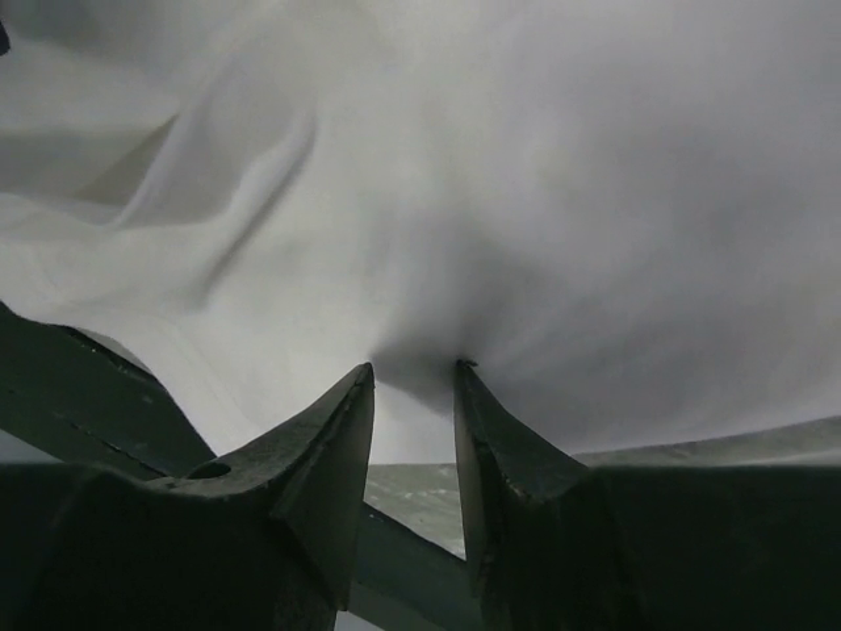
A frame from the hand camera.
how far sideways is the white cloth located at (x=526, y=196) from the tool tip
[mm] right: 24
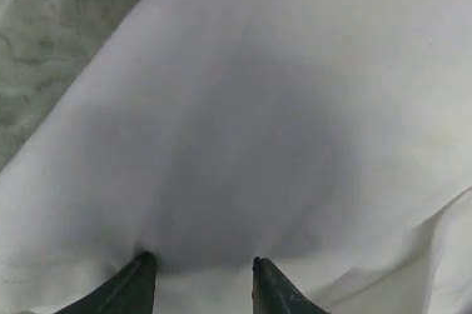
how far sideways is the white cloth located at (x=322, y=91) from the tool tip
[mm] right: 32
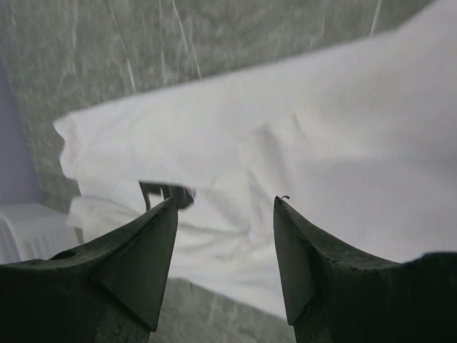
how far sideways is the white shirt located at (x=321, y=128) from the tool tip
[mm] right: 68
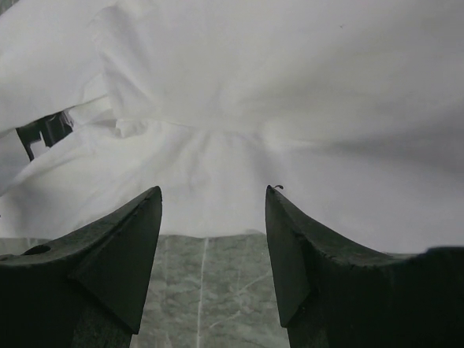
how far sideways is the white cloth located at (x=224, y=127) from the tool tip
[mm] right: 6
